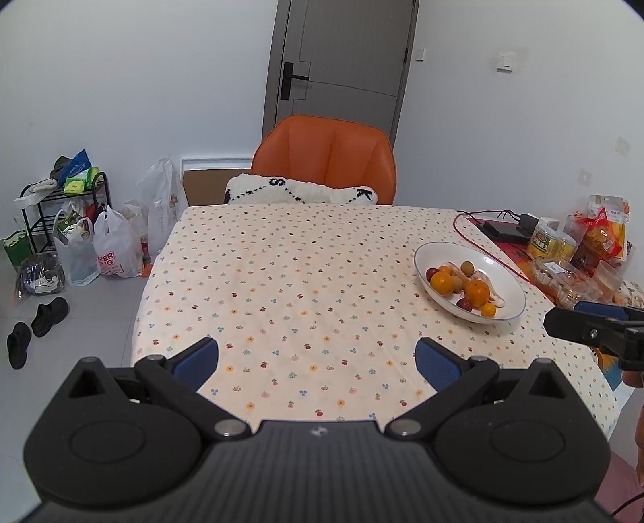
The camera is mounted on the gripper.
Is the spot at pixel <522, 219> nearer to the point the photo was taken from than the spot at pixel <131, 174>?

Yes

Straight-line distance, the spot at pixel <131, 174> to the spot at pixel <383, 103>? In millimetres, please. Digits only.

1656

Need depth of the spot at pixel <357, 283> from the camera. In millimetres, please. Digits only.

445

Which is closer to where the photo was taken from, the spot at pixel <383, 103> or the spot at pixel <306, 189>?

spot at pixel <306, 189>

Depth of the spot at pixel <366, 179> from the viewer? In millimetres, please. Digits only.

934

